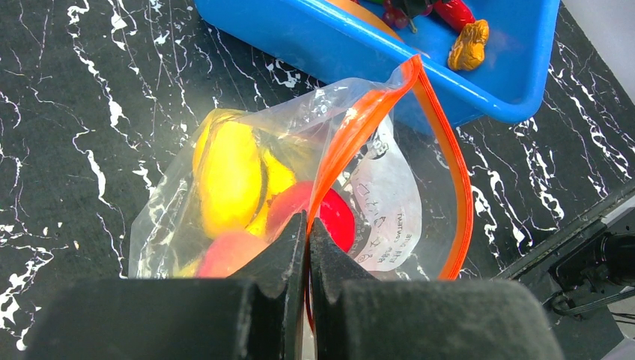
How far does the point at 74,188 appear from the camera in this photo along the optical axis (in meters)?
0.299

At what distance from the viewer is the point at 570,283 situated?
15.56 inches

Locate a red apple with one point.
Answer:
[338, 218]

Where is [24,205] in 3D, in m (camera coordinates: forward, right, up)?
(0.286, -0.257, -0.020)

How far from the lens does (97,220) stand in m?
0.297

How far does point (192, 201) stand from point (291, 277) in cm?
25.3

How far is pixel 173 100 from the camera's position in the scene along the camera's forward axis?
344 millimetres

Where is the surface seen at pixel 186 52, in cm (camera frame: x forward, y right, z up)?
(36.2, -14.1, 14.7)

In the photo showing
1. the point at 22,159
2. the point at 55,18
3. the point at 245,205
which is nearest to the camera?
the point at 245,205

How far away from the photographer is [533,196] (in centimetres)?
42.5

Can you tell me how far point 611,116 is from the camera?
50.4cm

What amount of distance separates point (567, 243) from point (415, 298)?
505 millimetres

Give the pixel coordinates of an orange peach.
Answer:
(225, 255)

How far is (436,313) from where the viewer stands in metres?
0.031

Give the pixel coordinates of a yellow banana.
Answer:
(228, 176)

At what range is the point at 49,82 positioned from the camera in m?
0.319

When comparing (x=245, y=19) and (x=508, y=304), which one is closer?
(x=508, y=304)

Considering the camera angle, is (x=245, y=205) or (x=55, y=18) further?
(x=55, y=18)

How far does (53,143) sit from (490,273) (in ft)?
1.591

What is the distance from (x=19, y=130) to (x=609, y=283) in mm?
680
